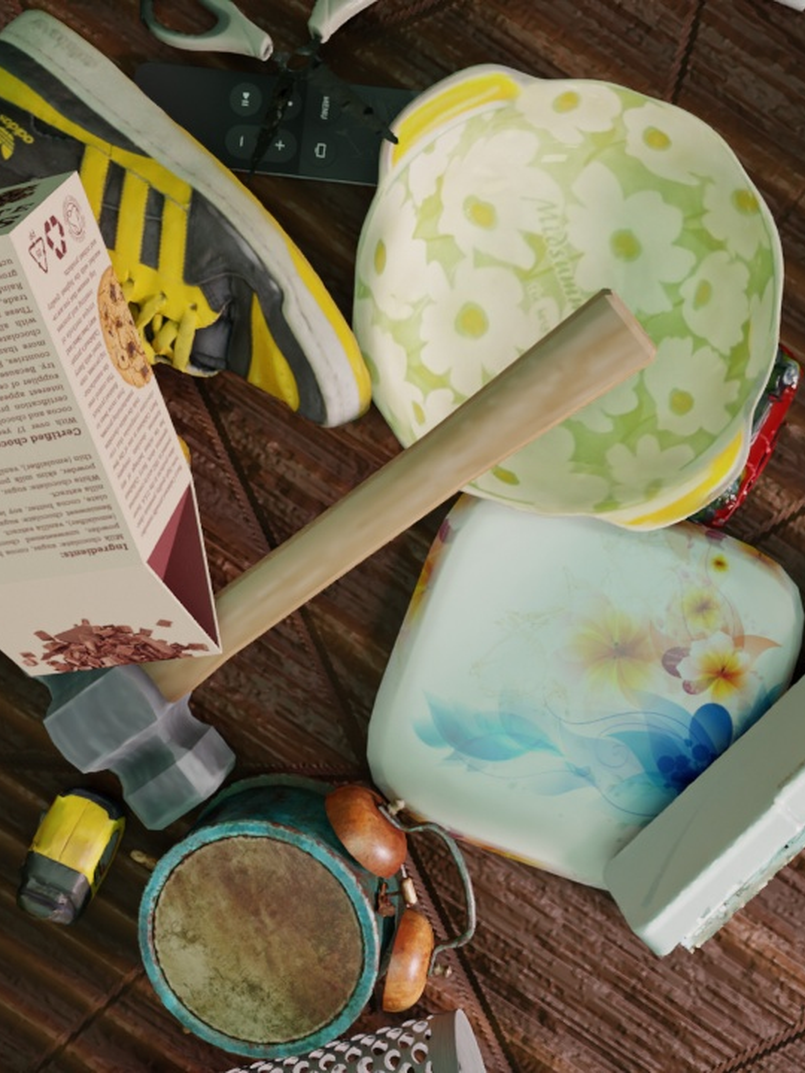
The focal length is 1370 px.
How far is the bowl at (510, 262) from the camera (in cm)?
62.4
